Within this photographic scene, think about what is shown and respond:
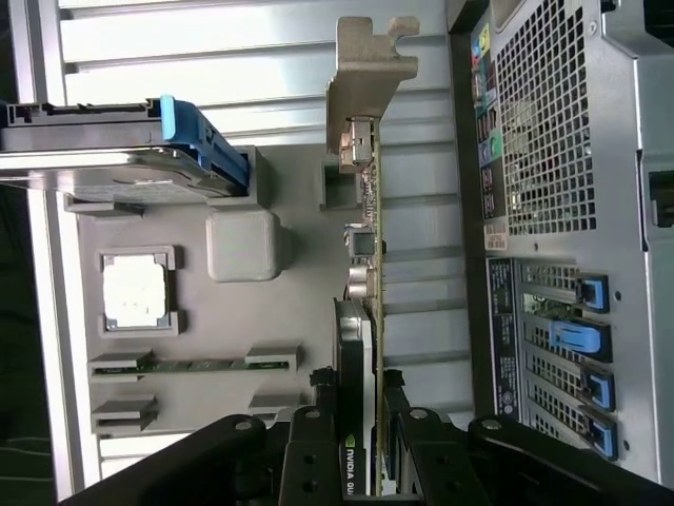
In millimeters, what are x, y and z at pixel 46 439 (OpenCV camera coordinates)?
(-823, 514, 1167)

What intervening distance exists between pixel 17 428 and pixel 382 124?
1.400 metres

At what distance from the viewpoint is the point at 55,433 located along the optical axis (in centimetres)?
31.6

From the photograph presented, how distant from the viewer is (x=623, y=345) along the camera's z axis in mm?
159

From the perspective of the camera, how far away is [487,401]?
300mm

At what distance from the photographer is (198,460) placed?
0.087 metres

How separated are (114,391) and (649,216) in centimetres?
34.0

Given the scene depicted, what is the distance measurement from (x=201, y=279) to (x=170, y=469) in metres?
0.236

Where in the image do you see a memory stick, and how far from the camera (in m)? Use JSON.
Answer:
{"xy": [190, 366], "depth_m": 0.295}

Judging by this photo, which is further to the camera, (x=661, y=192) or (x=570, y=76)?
(x=570, y=76)

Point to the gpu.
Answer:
[372,264]

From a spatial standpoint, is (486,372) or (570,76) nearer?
(570,76)

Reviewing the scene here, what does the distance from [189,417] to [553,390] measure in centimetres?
25.2

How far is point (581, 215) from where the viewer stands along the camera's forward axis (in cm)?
18.0

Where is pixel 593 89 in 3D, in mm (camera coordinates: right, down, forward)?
(103, -68, 164)

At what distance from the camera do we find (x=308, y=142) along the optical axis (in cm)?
31.1

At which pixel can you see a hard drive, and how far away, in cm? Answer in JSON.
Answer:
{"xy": [126, 148], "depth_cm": 15.8}

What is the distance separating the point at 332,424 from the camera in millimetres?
103

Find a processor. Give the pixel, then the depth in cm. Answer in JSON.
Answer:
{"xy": [137, 290], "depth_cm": 29.2}

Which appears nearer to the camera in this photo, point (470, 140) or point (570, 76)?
point (570, 76)

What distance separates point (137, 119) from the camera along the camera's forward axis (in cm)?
15.7
